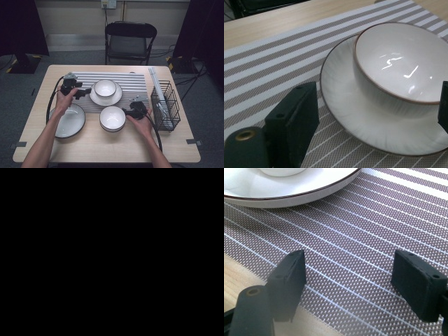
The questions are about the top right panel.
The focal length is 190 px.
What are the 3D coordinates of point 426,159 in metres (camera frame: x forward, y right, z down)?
(0.189, 0.096, 0.081)

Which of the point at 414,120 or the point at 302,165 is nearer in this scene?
the point at 302,165

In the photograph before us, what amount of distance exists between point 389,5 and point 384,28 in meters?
0.208

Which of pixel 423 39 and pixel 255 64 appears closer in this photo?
pixel 423 39

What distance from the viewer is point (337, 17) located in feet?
1.129

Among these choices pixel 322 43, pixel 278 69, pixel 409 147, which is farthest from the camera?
pixel 322 43

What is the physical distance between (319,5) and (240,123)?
0.841 feet

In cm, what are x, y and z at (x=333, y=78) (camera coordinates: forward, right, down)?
(23.2, -0.2, -0.6)

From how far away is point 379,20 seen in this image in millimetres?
348

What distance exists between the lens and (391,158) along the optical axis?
19.0 centimetres

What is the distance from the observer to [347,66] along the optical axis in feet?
0.833

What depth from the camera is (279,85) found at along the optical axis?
0.244 metres

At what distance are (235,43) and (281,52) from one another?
2.66 inches

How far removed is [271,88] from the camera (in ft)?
0.790

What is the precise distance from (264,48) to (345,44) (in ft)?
0.391

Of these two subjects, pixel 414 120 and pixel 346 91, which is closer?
pixel 414 120

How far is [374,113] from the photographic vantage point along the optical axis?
223mm

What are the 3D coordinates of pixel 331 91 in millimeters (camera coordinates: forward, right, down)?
(218, -5, 8)

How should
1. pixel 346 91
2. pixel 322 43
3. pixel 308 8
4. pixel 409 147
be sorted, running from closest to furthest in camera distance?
pixel 409 147, pixel 346 91, pixel 322 43, pixel 308 8

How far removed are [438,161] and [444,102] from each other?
0.442 feet

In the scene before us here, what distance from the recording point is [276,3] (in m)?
0.810

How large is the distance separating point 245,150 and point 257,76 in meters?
0.206

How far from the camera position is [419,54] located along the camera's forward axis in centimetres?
21.8
